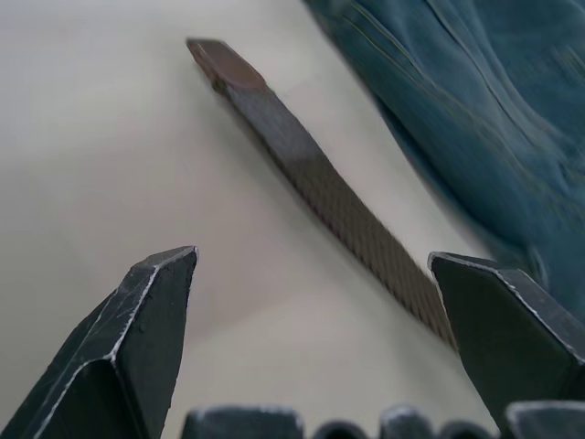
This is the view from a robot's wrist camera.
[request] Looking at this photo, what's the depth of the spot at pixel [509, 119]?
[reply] ~20.1 cm.
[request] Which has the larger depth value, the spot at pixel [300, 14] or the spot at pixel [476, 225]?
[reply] The spot at pixel [300, 14].
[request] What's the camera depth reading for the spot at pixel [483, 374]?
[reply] ~8.0 cm.
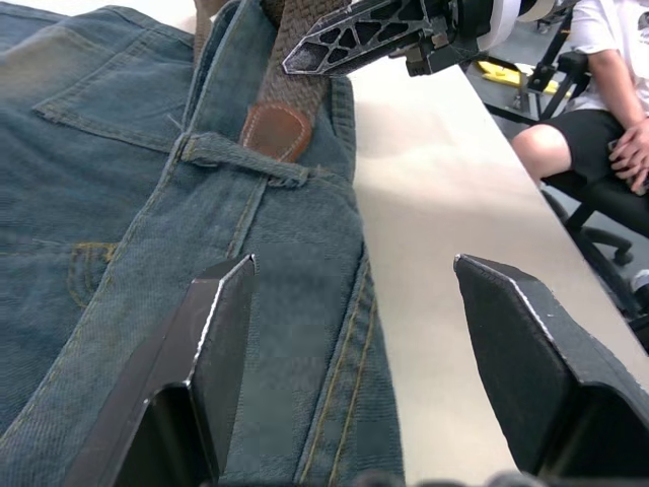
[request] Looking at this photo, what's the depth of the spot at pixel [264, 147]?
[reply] ~20.8 cm.
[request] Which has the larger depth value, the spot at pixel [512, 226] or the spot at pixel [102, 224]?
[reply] The spot at pixel [512, 226].
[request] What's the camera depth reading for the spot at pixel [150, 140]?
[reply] ~21.4 cm.
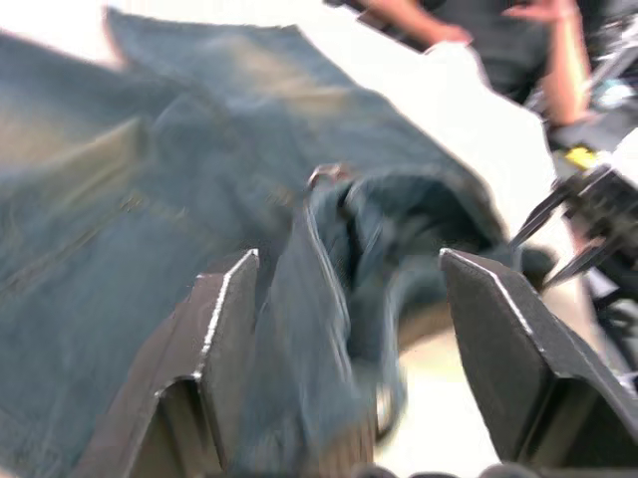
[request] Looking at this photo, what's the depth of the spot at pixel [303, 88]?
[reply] ~43.8 cm.
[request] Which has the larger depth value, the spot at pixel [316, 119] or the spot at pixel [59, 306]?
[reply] The spot at pixel [316, 119].
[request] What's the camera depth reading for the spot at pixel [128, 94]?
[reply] ~31.9 cm.
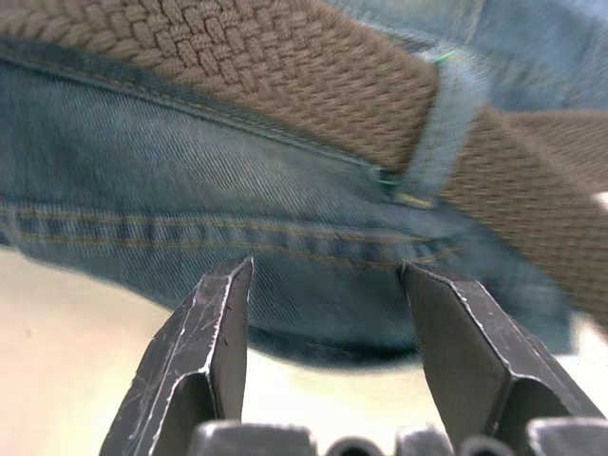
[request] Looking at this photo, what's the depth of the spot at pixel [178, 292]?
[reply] ~10.4 cm.
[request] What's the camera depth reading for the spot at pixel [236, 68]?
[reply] ~10.2 cm.
